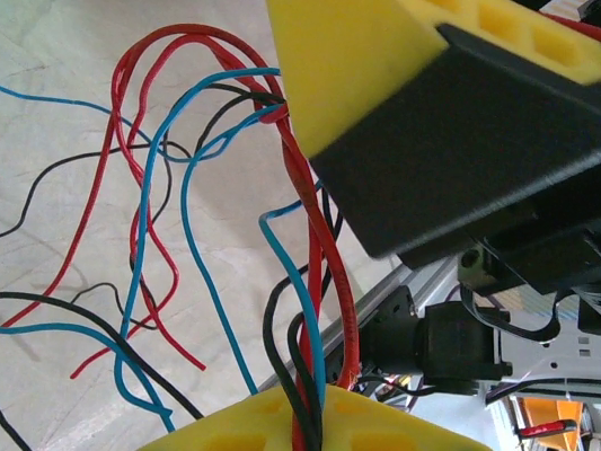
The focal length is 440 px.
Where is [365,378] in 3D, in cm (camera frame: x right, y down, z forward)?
(7.2, 16.9, 48.3)

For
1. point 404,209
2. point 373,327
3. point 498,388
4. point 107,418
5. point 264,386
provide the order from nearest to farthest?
point 404,209, point 107,418, point 264,386, point 373,327, point 498,388

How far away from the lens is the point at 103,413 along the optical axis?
278 mm

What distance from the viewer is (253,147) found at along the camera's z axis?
1.364ft

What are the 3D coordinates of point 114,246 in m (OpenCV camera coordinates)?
(-0.127, 0.014, 0.302)

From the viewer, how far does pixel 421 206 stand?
82 mm

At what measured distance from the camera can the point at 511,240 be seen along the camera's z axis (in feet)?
0.332

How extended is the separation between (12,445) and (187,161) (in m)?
0.219

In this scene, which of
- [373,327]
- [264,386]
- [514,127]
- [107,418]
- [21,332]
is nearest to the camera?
[514,127]

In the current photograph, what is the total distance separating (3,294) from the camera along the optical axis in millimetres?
246

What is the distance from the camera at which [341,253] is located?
19.43 inches

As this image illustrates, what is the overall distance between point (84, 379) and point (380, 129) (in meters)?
0.273

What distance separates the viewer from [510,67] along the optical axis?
0.197ft

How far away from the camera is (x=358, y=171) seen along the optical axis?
82 mm

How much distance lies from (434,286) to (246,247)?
36.7cm

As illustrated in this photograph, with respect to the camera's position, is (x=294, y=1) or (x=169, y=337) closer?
(x=294, y=1)

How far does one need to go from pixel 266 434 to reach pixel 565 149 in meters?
0.063

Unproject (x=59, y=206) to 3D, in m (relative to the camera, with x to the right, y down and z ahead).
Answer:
(-0.152, -0.012, 0.279)

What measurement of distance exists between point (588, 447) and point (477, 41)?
4.742 ft

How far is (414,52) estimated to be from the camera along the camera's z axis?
0.206ft

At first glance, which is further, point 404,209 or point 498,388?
point 498,388

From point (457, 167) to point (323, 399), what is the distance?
0.145ft

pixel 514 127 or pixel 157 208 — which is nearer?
pixel 514 127
